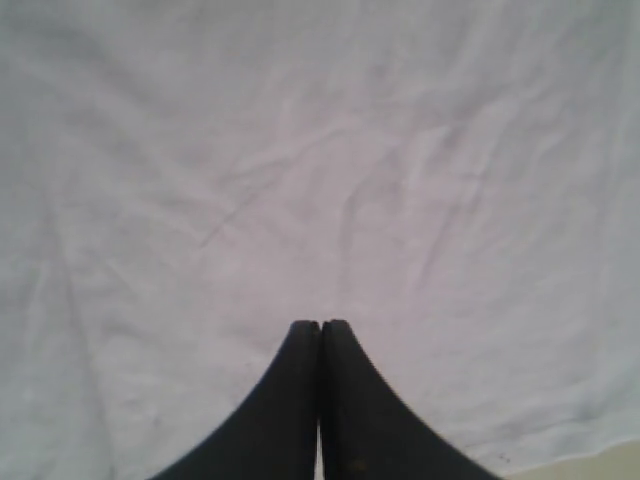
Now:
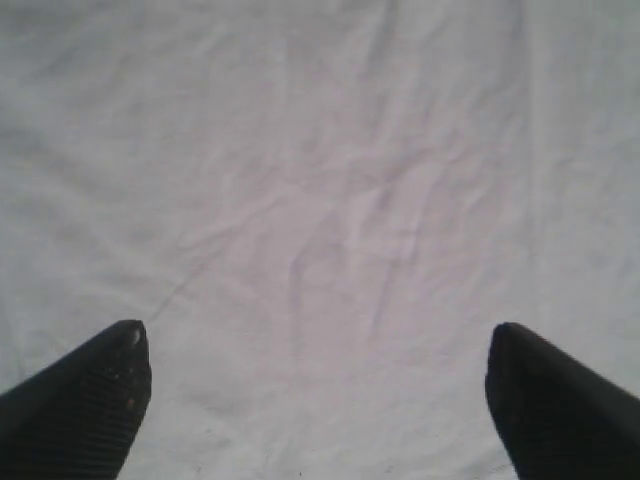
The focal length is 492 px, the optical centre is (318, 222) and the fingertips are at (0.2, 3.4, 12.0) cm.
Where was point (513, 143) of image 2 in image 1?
[598, 86]
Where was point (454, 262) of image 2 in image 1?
[517, 212]
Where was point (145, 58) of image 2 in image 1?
out of view
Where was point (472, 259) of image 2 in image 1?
[536, 210]
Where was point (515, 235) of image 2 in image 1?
[585, 188]
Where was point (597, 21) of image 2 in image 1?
out of view
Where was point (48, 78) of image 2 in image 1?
out of view
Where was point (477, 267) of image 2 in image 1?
[540, 219]
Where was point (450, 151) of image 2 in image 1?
[528, 91]
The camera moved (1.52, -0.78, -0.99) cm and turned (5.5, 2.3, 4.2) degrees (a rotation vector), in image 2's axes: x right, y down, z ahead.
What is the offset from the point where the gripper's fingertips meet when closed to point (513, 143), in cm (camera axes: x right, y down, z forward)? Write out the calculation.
In image 1: (598, 86)
Lens distortion: small
With the camera's turn undone = (598, 86) rotated by (-5.5, -2.3, -4.2) degrees = (558, 120)
Parallax in x = 558 - 513 = 45 px
Pixels from centre = 558 - 318 = 240 px
Depth = (focal length * move right - pixels from centre * move ahead) / parallax = (492 * 1.52 - 240 * (-0.99)) / 45 = (747.84 - (-237.6)) / 45 = 985.44 / 45 = 21.9 cm
Right of the camera = (x - centre x) * depth / focal length = (513 - 318) * 21.9 / 492 = 8.7 cm
Down from the camera = (y - centre y) * depth / focal length = (143 - 222) * 21.9 / 492 = -3.5 cm
From the fingertips = (right, down, depth) - fingertips = (8.7, -3.5, 21.9) - (0.2, 3.4, 12.0) = (8.5, -6.9, 9.9) cm
If I closed now, would that point be between the fingertips? no
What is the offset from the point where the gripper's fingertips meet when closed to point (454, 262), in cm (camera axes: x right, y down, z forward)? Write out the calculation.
In image 1: (517, 212)
Lens distortion: small
With the camera's turn undone = (517, 212) rotated by (-5.5, -2.3, -4.2) degrees = (495, 245)
Parallax in x = 495 - 454 = 41 px
Pixels from centre = 495 - 318 = 177 px
Depth = (focal length * move right - pixels from centre * move ahead) / parallax = (492 * 1.52 - 177 * (-0.99)) / 41 = (747.84 - (-175.23)) / 41 = 923.07 / 41 = 22.5 cm
Right of the camera = (x - centre x) * depth / focal length = (454 - 318) * 22.5 / 492 = 6.2 cm
Down from the camera = (y - centre y) * depth / focal length = (262 - 222) * 22.5 / 492 = 1.8 cm
From the fingertips = (right, down, depth) - fingertips = (6.2, 1.8, 22.5) - (0.2, 3.4, 12.0) = (6.0, -1.6, 10.5) cm
If I closed now, would that point be between the fingertips? no
